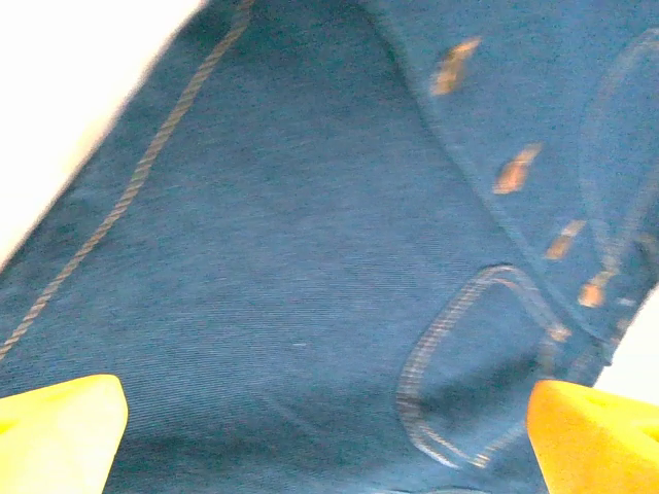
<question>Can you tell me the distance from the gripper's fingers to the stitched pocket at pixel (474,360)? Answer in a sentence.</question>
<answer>That's about 20 cm.</answer>
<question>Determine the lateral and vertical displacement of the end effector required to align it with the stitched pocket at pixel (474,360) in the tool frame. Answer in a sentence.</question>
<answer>Go 10 cm right and 11 cm down.</answer>
